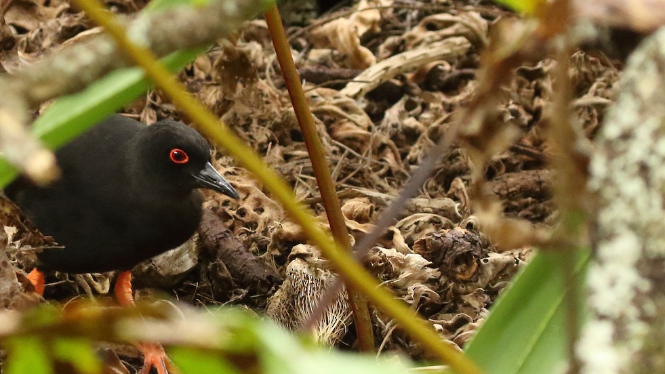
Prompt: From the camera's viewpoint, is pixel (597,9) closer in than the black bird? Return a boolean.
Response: True

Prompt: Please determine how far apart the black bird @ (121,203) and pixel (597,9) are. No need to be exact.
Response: ~322 millimeters

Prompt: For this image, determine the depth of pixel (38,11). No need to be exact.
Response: ~650 millimeters

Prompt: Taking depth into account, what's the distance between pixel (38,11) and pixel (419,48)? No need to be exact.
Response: ~172 millimeters

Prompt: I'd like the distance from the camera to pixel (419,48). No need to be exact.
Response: ~627 millimeters

